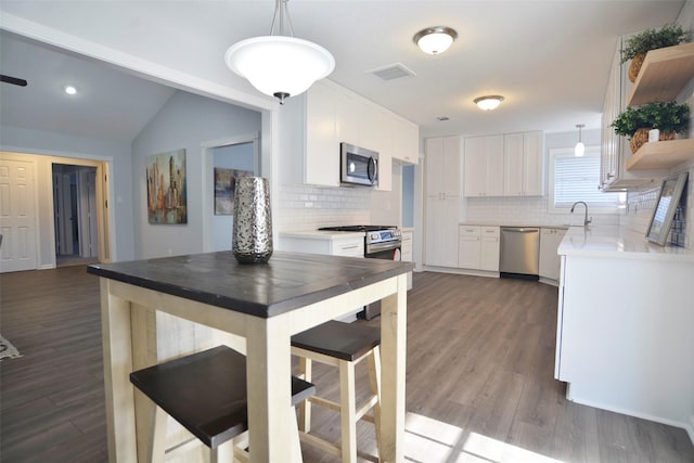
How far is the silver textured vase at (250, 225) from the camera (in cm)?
137.0
